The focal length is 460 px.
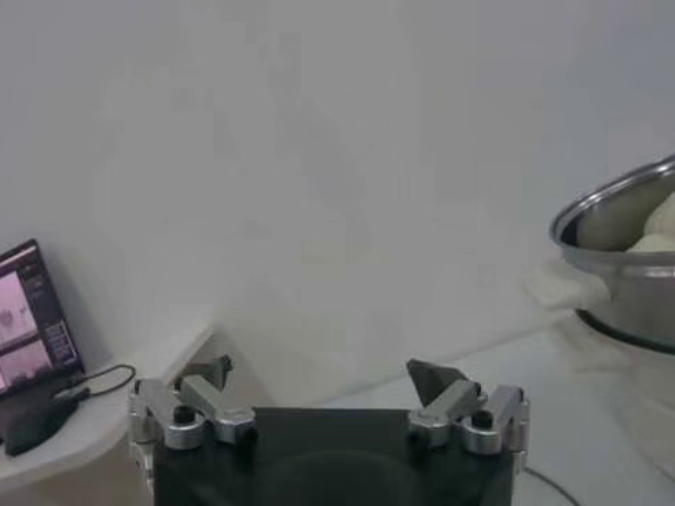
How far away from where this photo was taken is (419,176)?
2.293ft

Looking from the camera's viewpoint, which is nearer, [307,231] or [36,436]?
[36,436]

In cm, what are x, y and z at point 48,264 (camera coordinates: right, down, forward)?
(-54.9, 2.2, 81.7)

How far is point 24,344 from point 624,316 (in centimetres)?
93.2

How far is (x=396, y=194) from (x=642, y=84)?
0.352 m

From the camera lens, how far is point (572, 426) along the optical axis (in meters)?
0.496

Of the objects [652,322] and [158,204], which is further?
[158,204]

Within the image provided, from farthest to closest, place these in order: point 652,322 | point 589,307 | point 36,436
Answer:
point 36,436, point 589,307, point 652,322

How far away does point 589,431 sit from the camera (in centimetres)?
48.2

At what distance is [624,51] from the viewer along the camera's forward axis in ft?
2.090

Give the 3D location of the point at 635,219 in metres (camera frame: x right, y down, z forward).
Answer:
(0.301, -0.034, 0.482)

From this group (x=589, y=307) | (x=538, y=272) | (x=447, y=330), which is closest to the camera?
(x=589, y=307)

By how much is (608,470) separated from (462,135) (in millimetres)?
453

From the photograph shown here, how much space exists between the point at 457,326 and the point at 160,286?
513 mm

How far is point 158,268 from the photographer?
2.581 ft

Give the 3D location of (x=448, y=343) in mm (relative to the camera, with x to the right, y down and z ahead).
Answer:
(175, 143, 732)

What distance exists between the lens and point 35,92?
764 millimetres

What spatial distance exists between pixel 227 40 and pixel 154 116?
17.3 centimetres

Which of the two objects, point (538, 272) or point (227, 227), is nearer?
point (538, 272)

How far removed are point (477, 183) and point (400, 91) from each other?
0.177 meters

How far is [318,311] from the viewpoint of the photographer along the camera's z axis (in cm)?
75.7

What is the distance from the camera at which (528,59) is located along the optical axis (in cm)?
65.4

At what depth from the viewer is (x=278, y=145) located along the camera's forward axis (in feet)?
2.362
